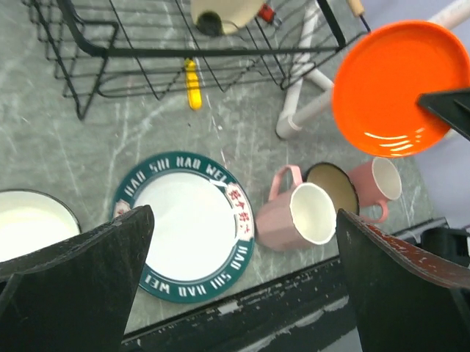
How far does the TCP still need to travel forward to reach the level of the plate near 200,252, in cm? 11.0
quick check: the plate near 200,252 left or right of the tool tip left
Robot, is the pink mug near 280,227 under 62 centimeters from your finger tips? Yes
